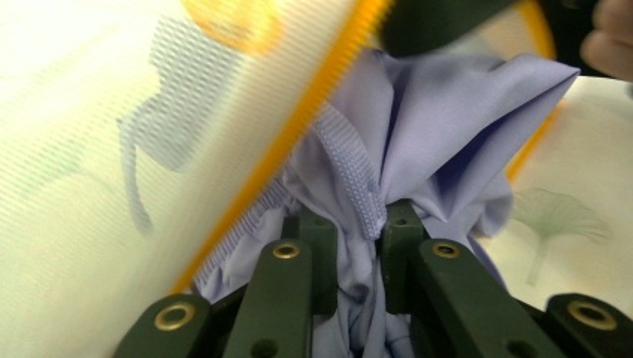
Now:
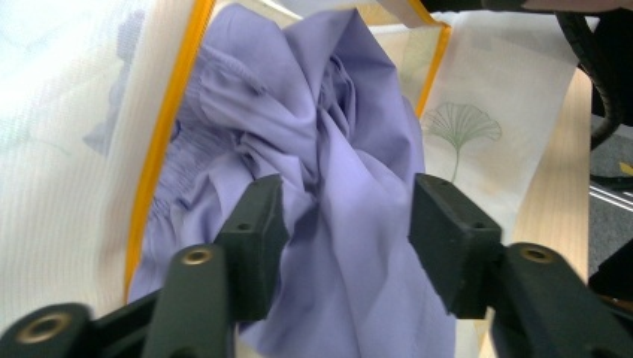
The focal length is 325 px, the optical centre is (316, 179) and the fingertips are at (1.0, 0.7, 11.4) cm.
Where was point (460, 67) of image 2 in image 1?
[567, 151]
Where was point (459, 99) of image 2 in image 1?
[556, 187]
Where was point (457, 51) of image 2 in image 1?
[567, 131]
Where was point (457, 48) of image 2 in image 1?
[568, 127]
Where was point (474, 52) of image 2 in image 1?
[590, 137]
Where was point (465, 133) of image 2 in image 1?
[558, 226]
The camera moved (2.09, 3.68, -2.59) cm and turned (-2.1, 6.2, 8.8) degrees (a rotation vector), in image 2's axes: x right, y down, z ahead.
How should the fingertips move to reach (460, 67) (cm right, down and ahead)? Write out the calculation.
Same point in image 1: (567, 151)
Lens distortion: small
Corrected for the turn = (567, 151) rotated by (2.1, -6.2, -8.8) degrees = (509, 108)
Parallax in x = 509 − 460 = 49 px
Pixels from centre = 509 − 316 = 193 px
Depth = (focal length × move right − pixels from centre × move ahead) / parallax = (325 × 2.09 − 193 × (-2.59)) / 49 = (679.25 − (-499.87)) / 49 = 1179.12 / 49 = 24.1 cm
Right of the camera = (x − centre x) × depth / focal length = (460 − 316) × 24.1 / 325 = 10.7 cm
Down from the camera = (y − centre y) × depth / focal length = (67 − 179) × 24.1 / 325 = -8.3 cm
From the fingertips = (right, down, depth) − fingertips = (10.7, -8.3, 24.1) − (1.0, 0.7, 11.4) = (9.7, -9.0, 12.7) cm
Would the fingertips close on that exact spot? no
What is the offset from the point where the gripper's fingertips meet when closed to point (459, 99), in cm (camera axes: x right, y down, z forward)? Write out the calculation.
Same point in image 1: (556, 187)
Lens distortion: small
Corrected for the turn = (556, 187) rotated by (2.1, -6.2, -8.8) degrees = (504, 143)
Parallax in x = 504 − 459 = 45 px
Pixels from centre = 504 − 316 = 188 px
Depth = (focal length × move right − pixels from centre × move ahead) / parallax = (325 × 2.09 − 188 × (-2.59)) / 45 = (679.25 − (-486.92)) / 45 = 1166.17 / 45 = 25.9 cm
Right of the camera = (x − centre x) × depth / focal length = (459 − 316) × 25.9 / 325 = 11.4 cm
Down from the camera = (y − centre y) × depth / focal length = (99 − 179) × 25.9 / 325 = -6.4 cm
From the fingertips = (right, down, depth) − fingertips = (11.4, -6.4, 25.9) − (1.0, 0.7, 11.4) = (10.4, -7.1, 14.5) cm
Would the fingertips close on that exact spot? no
